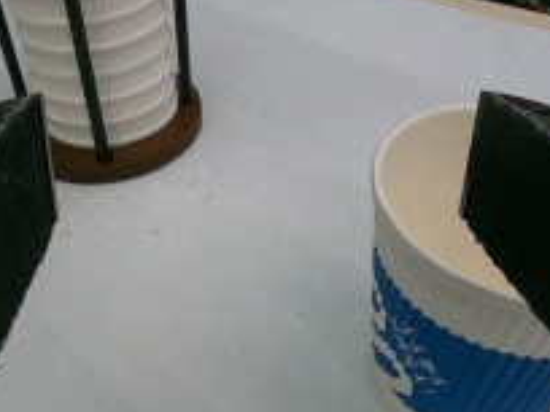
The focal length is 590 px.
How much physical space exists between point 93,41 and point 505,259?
0.693 ft

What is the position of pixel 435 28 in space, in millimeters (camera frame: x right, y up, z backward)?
(114, 128, -426)

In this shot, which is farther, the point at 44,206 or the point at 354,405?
the point at 354,405

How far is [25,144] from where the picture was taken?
0.299 ft

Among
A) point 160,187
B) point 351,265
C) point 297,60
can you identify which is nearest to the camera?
point 351,265

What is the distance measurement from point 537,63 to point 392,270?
0.287 meters

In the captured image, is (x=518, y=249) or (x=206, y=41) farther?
(x=206, y=41)

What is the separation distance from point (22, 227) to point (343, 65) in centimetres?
32.0

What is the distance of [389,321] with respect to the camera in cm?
17.9

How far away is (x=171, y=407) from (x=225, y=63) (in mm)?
246

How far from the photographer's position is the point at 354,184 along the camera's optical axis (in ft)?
0.977

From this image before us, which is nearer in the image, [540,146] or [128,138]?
[540,146]

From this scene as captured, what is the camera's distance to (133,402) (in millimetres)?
208

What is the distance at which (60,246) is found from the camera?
261mm

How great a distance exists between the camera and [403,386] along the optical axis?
0.190 metres

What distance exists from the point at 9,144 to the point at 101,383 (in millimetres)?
149

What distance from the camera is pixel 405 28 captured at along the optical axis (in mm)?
426

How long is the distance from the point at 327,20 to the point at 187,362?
30.1 centimetres

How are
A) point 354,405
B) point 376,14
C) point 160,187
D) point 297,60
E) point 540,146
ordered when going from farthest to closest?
1. point 376,14
2. point 297,60
3. point 160,187
4. point 354,405
5. point 540,146

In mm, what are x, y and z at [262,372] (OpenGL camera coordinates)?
(-5, -61, -219)

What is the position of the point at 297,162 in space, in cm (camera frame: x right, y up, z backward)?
(1.1, 2.3, -30.9)

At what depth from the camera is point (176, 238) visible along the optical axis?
26.7 centimetres

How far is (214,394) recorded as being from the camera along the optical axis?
0.694 feet
